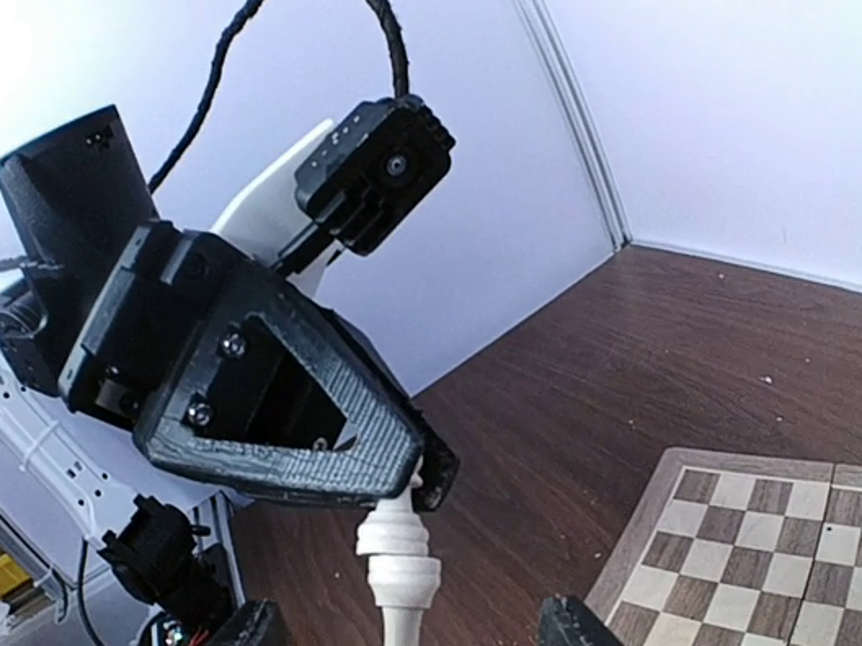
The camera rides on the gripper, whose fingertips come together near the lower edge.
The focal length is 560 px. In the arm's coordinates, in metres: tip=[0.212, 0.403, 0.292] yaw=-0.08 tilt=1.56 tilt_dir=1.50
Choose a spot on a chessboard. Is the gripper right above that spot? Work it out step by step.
Chessboard: at (756, 579)
Where the gripper would land: below the picture
Offset right in the picture ≈ 0.127 m
Offset up in the picture ≈ 0.130 m
Picture right, in the arm's axes = (cos(yaw), sin(yaw)) = (cos(-0.08), sin(-0.08)) = (0.997, -0.080)
Picture up, in the arm's axes = (-sin(yaw), cos(yaw)) = (0.080, 0.997)
Move = offset right × picture right + offset up × picture up = 0.127 × (0.997, -0.080) + 0.130 × (0.080, 0.997) = (0.137, 0.119) m
New position = tip + move = (0.212, 0.403) + (0.137, 0.119) = (0.349, 0.522) m
Length of the move = √(0.137² + 0.119²) = 0.181 m
Lined up (within 0.02 m)? 0.181 ≥ 0.02, so no
